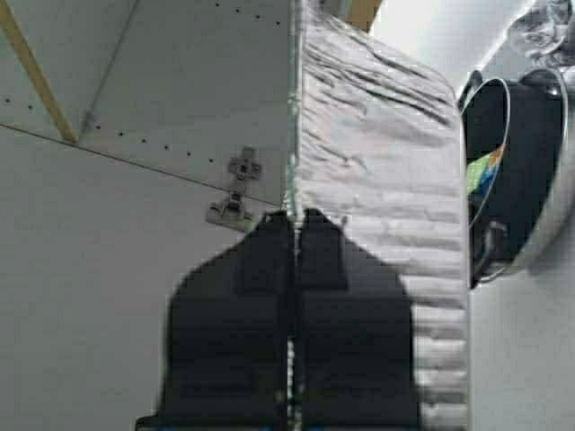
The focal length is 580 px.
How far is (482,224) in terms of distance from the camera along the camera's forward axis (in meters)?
0.641

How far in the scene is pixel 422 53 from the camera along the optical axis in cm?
84.9

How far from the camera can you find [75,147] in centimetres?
70.7

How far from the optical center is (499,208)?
65.3 centimetres

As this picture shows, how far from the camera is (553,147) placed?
0.637m
